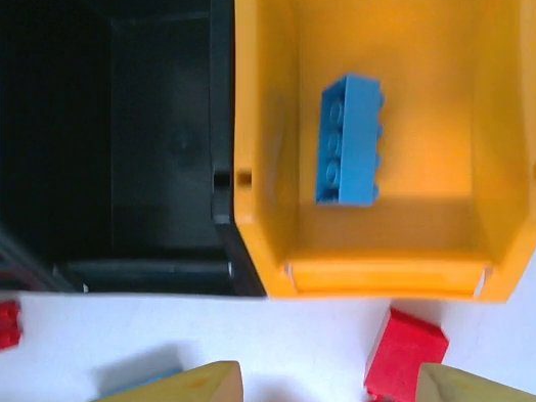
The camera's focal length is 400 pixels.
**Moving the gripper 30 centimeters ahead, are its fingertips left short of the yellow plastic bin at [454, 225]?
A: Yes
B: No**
B

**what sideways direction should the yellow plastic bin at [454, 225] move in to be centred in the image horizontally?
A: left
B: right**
A

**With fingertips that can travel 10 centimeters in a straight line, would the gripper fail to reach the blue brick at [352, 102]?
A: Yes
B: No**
A

